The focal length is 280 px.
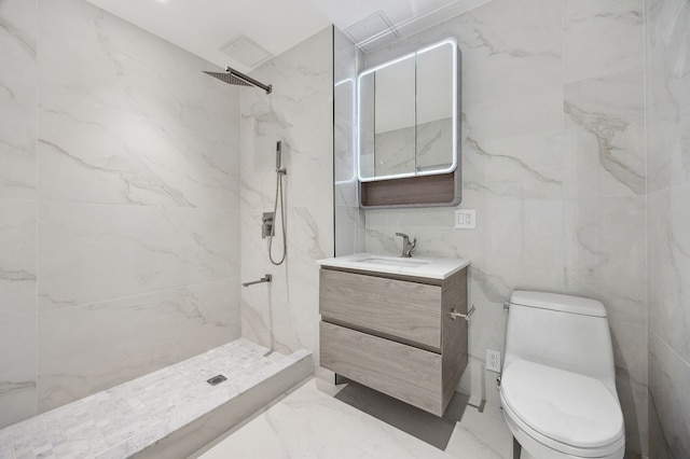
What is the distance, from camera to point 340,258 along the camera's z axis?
165 cm

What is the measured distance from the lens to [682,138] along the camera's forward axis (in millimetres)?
901

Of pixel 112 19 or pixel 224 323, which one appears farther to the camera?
pixel 224 323

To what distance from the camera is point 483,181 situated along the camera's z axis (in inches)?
60.7

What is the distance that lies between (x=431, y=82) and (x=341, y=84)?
1.90ft

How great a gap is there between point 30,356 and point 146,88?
1598 millimetres

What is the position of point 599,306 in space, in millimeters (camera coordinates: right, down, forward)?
(1085, 328, 1171)

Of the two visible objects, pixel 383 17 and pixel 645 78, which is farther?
pixel 383 17

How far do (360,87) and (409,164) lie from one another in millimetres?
676

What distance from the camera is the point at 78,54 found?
58.9 inches

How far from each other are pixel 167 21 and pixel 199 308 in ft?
6.25

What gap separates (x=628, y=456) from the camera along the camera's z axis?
3.98ft

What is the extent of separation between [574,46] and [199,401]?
251 centimetres

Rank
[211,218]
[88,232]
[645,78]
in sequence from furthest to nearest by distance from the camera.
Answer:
[211,218]
[88,232]
[645,78]

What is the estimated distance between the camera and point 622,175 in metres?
1.22

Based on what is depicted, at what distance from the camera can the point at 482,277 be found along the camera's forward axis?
154cm

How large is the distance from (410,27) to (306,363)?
2284mm

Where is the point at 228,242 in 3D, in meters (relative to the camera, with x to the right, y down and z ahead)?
(-0.95, 0.11, 2.22)

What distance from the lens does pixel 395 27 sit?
176 centimetres

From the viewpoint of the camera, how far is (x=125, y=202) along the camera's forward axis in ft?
5.49

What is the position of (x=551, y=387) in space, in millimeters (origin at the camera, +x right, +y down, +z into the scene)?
(766, 586, 1021)

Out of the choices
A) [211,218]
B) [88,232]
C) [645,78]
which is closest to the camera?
[645,78]

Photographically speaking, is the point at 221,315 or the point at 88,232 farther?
the point at 221,315
